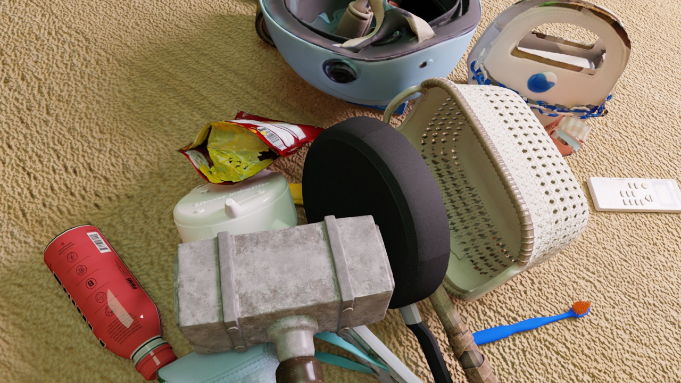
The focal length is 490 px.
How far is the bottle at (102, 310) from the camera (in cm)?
50.6
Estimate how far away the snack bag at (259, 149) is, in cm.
57.9
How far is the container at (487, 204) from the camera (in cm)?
57.0
